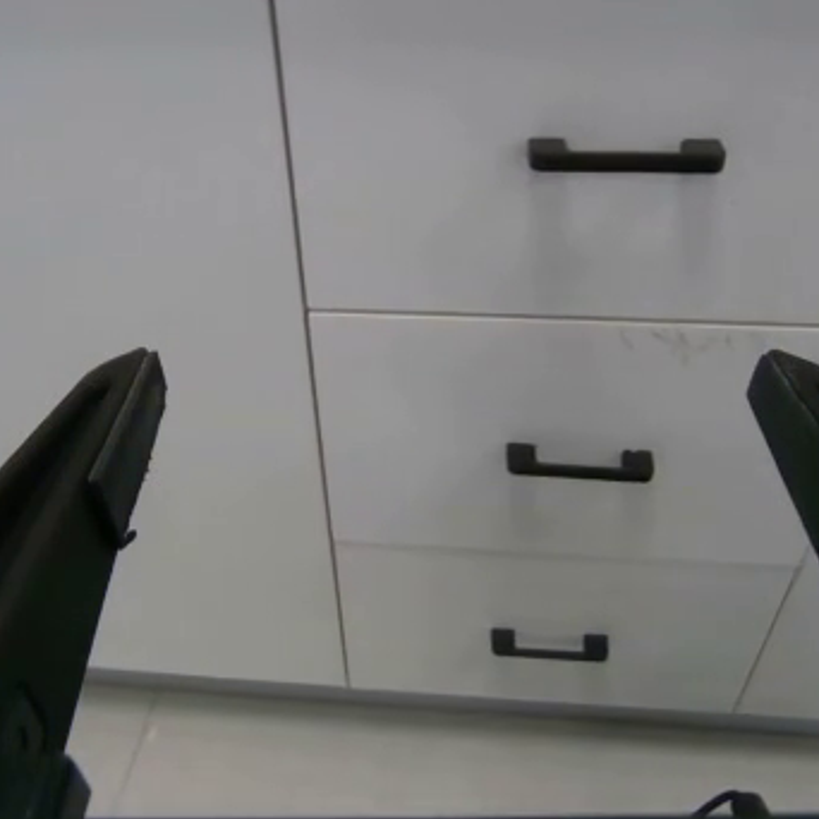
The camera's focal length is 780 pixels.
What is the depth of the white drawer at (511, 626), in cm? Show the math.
Real size ~ 36.0 cm
Edges: (347, 618), (763, 640)
Size in the image = sqrt((763 - 347)**2 + (640 - 618)**2) = 417 px
Distance from the camera = focal length * real size / size in the image = 780 * 36.0 / 417 = 67.3 cm
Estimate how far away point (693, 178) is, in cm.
42.9
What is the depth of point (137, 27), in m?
0.401
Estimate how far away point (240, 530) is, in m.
0.631
